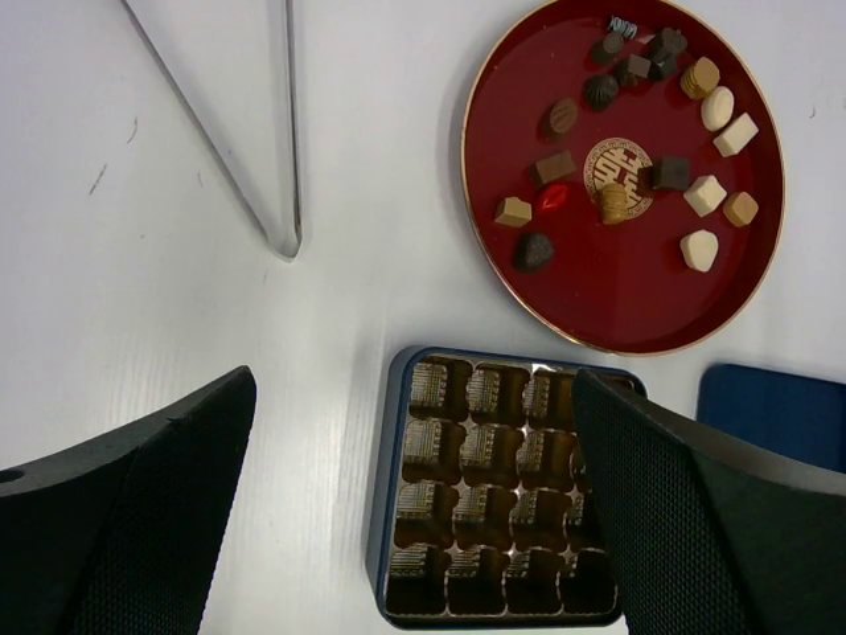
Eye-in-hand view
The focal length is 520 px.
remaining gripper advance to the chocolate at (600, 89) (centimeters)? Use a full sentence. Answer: In the gripper's forward direction, the gap from the tips to the chocolate at (600, 89) measures 33.5 centimeters.
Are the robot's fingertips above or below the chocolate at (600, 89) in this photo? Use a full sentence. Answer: The robot's fingertips appear below the chocolate at (600, 89) in the photo.
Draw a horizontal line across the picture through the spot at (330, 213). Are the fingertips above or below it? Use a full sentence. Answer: In the picture, the fingertips are below the spot at (330, 213).
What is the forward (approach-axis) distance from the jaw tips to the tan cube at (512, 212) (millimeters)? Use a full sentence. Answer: The remaining forward travel before the fingers are even with the tan cube at (512, 212) is 234 millimeters.
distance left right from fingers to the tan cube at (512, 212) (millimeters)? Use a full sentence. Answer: The side-to-side move that centers the gripper on the tan cube at (512, 212) is 72 millimeters right.
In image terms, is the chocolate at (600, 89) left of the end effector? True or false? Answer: false
